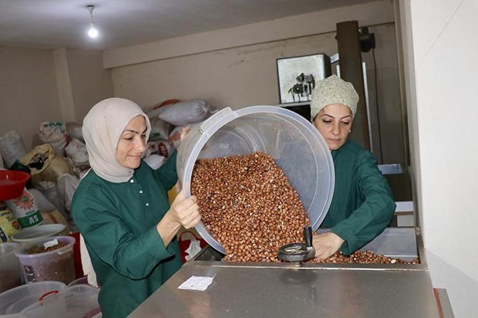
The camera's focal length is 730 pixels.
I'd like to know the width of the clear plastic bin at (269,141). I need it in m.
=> 0.6 metres.
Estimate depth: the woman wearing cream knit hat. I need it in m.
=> 2.7 metres.
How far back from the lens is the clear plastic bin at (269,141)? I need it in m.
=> 2.7 metres.
